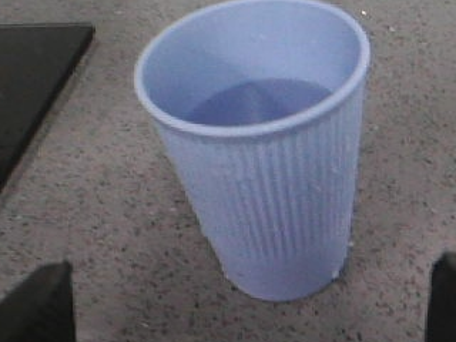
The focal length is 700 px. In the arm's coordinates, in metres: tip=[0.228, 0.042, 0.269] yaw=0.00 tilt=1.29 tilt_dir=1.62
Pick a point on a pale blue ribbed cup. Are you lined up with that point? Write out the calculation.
Pale blue ribbed cup: at (252, 84)
Spot straight below the gripper: below the picture
Gap right in the picture ≈ -0.012 m
Gap up in the picture ≈ 0.167 m
Picture right, in the arm's axes = (cos(yaw), sin(yaw)) = (cos(0.00), sin(0.00)) = (1.000, 0.000)
Picture up, in the arm's axes = (-sin(yaw), cos(yaw)) = (0.000, 1.000)
Move = gap right × picture right + gap up × picture up = -0.012 × (1.000, 0.000) + 0.167 × (0.000, 1.000) = (-0.012, 0.167) m
Target = tip + move = (0.228, 0.042) + (-0.012, 0.167) = (0.216, 0.209) m
Distance to move = √((-0.012)² + 0.167²) = 0.167 m
Lined up (within 0.02 m)? 0.167 ≥ 0.02, so no
